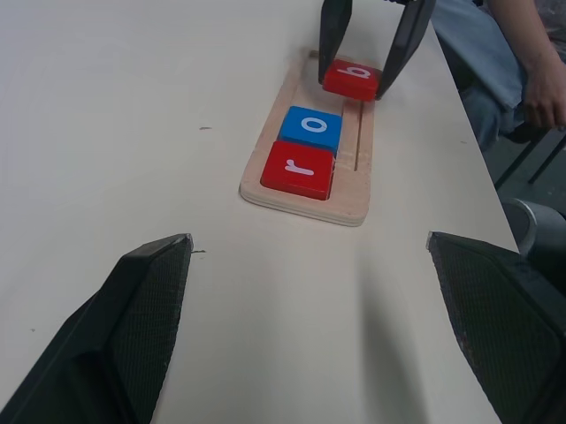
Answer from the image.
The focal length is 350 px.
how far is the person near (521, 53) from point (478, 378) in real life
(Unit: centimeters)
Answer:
90.4 centimetres
